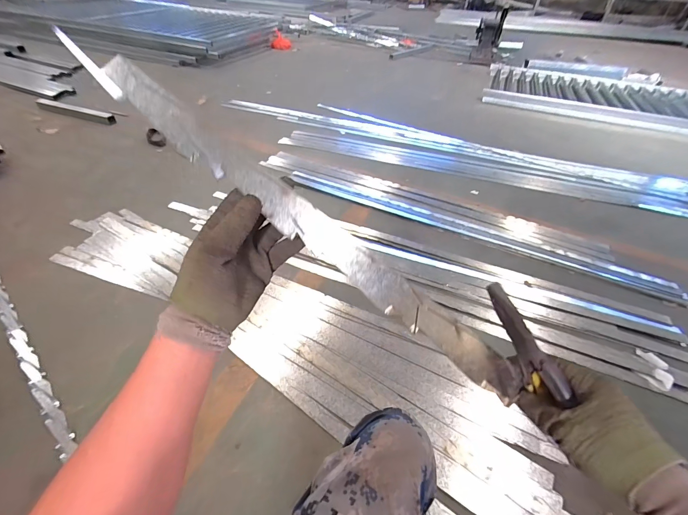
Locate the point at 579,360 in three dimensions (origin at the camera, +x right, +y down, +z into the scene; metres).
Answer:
(0.838, 0.367, 1.127)

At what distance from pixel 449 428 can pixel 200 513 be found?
0.70 m

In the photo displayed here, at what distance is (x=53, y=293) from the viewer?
1.27 meters

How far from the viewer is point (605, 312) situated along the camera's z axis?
1.23 metres

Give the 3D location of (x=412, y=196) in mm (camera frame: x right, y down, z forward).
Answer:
(413, -365, 1903)

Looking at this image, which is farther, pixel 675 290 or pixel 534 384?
pixel 675 290

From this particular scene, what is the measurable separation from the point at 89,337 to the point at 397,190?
165.3 cm

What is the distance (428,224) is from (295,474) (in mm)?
1336

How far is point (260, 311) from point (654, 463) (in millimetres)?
1145

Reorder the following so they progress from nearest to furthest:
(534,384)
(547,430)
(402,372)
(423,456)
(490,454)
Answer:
(547,430) < (534,384) < (423,456) < (490,454) < (402,372)

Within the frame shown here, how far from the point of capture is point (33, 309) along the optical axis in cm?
122.0

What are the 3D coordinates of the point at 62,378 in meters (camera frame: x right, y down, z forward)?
(-0.927, 0.398, 1.043)

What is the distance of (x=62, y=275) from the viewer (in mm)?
1335

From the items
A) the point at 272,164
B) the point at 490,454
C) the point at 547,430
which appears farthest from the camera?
the point at 272,164

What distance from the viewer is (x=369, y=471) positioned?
1.504 feet

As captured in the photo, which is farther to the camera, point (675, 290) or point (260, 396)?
point (675, 290)

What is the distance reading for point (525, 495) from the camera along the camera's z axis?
2.751ft

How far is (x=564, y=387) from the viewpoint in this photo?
30.9cm

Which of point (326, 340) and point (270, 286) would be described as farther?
point (270, 286)

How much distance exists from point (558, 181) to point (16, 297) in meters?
3.00

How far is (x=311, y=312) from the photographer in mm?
1253

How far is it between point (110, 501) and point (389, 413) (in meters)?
0.41

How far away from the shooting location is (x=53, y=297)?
126.4 cm
